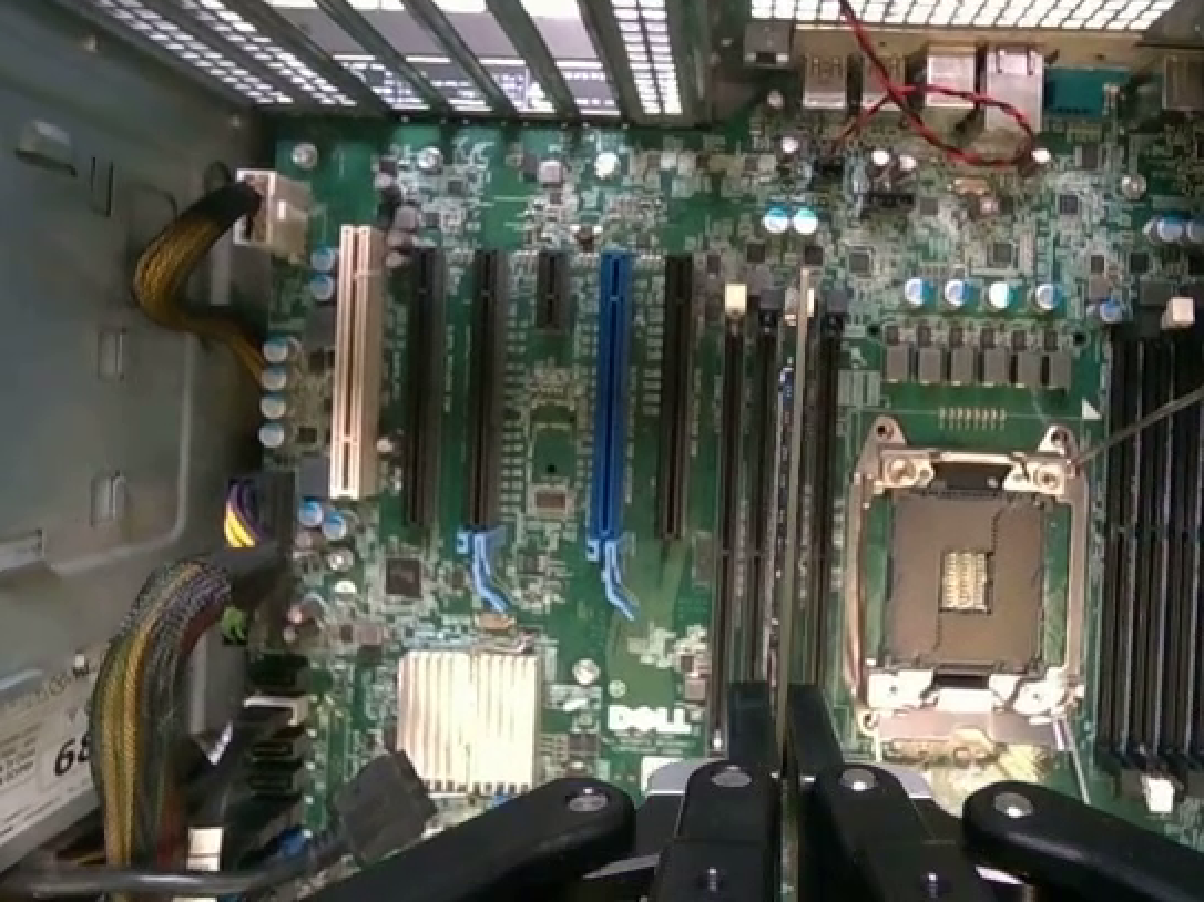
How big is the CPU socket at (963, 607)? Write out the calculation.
Actual size ≈ 8.7 cm
Endpoints: (959, 730), (969, 453)
Size in pixels = √((969 - 959)² + (730 - 453)²) = 277 px
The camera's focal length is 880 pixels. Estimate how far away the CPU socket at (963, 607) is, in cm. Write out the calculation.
Depth = focal length × actual size / size in pixels = 880 × 8.7 / 277 = 27.6 cm
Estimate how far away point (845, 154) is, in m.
0.285
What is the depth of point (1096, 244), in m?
0.283
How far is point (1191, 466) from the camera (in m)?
0.277
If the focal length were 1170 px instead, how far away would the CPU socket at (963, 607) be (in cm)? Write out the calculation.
Depth = focal length × actual size / size in pixels = 1170 × 8.7 / 277 = 36.7 cm
